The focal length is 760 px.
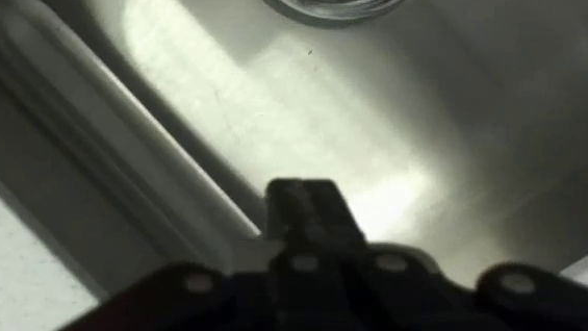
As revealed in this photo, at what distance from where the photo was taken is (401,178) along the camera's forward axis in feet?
1.07

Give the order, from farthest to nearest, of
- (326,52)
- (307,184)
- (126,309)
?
1. (326,52)
2. (307,184)
3. (126,309)

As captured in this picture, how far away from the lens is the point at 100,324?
0.11 metres

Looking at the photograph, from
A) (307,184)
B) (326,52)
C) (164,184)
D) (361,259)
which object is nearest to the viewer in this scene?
(361,259)

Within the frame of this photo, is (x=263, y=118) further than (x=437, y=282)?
Yes

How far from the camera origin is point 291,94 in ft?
1.03

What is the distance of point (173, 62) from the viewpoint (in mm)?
310

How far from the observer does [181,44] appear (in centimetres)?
30.7

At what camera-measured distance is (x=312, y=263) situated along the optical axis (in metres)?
0.13

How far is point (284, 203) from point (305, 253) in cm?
2.6

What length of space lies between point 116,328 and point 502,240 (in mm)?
251

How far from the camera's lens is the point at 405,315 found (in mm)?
116

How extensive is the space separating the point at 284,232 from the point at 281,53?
16.9 cm

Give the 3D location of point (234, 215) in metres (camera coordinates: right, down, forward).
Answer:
(-0.026, 0.022, 0.335)

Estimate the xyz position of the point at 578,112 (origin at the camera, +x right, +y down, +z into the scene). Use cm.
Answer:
(10.6, -2.0, 31.3)

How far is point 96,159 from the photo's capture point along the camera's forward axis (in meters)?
0.33

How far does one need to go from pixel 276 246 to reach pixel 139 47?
18.3 cm

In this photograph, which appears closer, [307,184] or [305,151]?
[307,184]

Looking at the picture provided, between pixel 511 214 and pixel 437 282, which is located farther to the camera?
pixel 511 214

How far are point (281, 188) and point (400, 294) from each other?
47 millimetres

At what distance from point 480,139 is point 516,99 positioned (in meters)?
0.02

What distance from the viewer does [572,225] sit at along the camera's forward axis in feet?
1.08

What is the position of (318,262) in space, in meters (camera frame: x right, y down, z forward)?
(0.004, 0.016, 0.132)
